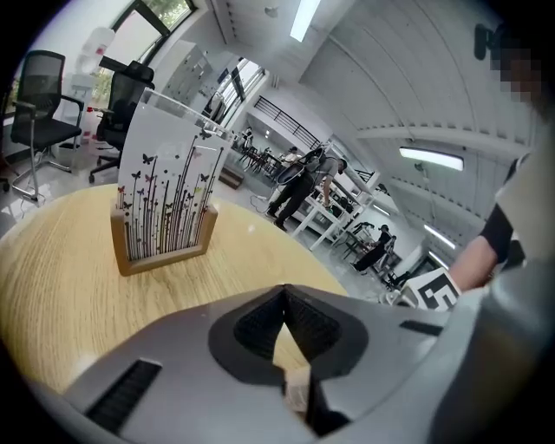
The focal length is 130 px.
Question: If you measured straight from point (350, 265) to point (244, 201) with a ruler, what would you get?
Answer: Straight line: 311.7 cm.

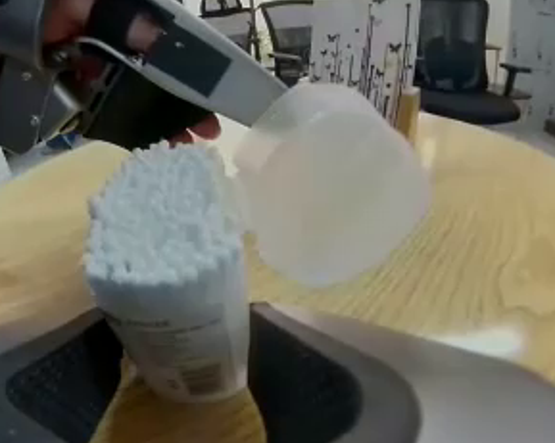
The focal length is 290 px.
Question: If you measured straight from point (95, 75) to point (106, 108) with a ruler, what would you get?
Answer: Straight line: 2.1 cm.

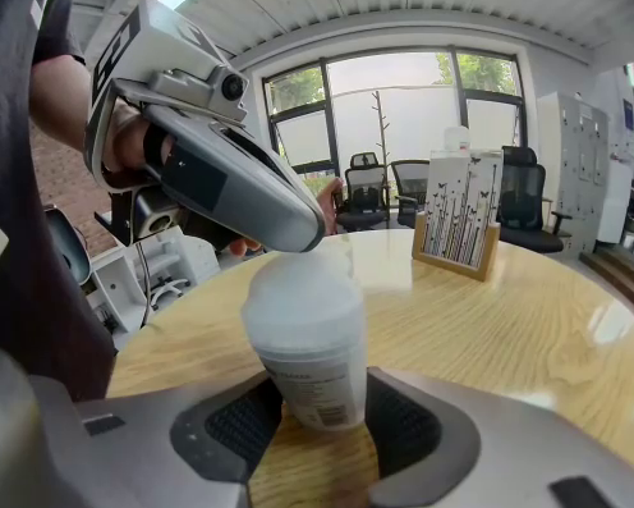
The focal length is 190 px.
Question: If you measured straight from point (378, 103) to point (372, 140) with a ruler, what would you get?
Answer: Straight line: 68.9 cm.

